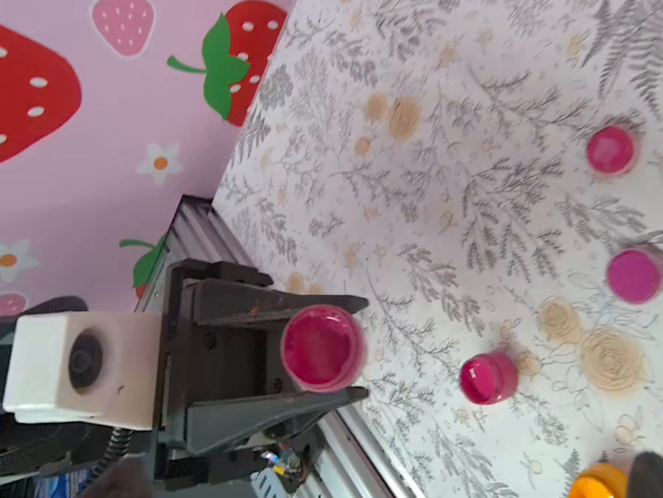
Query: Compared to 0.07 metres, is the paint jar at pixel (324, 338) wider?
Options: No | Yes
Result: No
